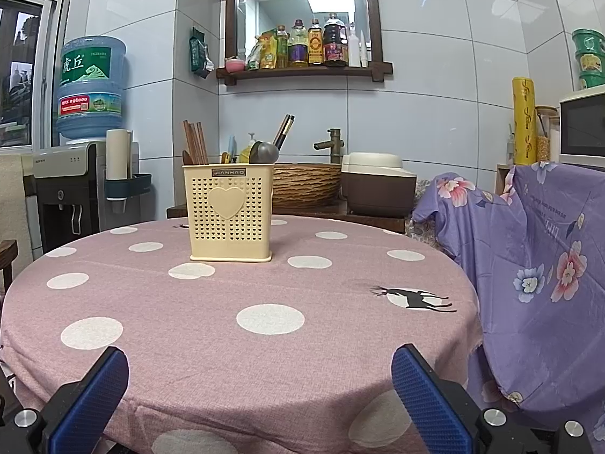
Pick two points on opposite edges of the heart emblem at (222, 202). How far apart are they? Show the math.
Actual span ≈ 5.4 cm
Edges: (209, 202), (243, 202)
Span in pixels = 243 - 209 = 34 px
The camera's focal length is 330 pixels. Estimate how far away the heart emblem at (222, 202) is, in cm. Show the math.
Distance from the camera = focal length · actual span / span in pixels = 330 · 5.4 / 34 = 52.4 cm
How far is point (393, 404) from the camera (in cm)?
24.1
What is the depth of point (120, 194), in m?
1.006
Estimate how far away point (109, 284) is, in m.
0.435
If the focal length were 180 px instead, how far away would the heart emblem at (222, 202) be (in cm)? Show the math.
Distance from the camera = focal length · actual span / span in pixels = 180 · 5.4 / 34 = 28.6 cm
